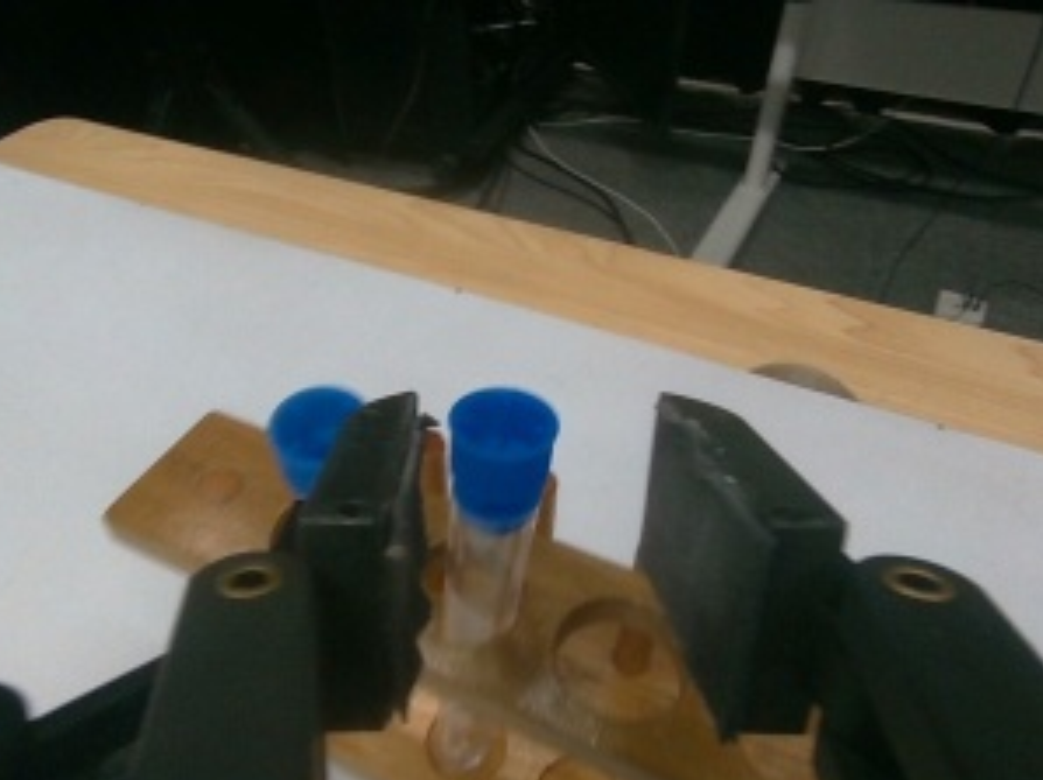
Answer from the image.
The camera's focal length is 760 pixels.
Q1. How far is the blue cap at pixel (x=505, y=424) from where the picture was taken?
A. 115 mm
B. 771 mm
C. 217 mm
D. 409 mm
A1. A

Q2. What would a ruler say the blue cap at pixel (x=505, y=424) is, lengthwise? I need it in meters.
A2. 0.021 m

